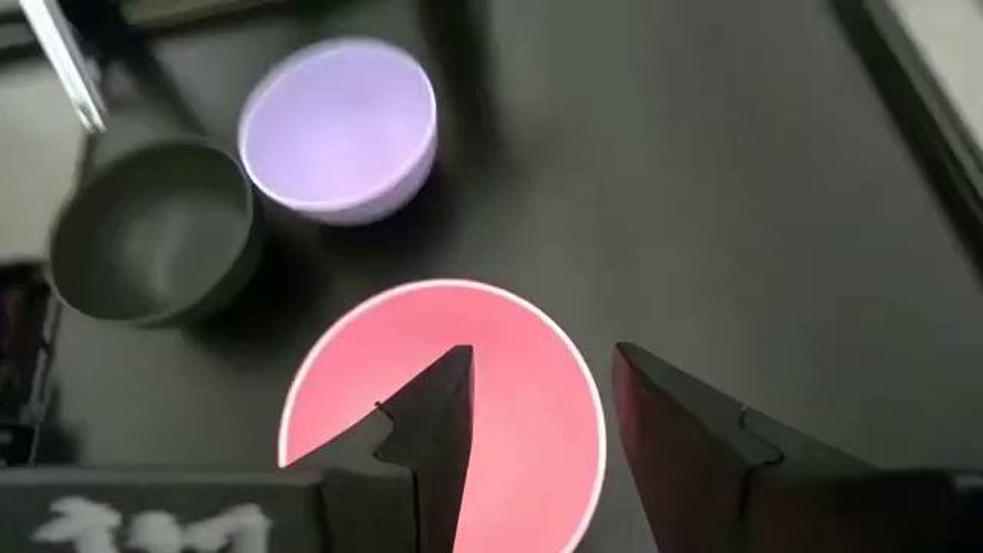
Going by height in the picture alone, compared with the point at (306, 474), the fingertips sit higher.
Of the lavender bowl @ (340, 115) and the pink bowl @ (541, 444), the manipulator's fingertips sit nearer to the pink bowl.
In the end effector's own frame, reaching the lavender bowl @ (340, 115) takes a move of 137 mm left, 39 mm up and 332 mm forward.
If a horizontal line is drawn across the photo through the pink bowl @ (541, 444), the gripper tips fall above it.
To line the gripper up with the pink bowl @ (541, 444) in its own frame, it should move 17 mm right and 136 mm down.
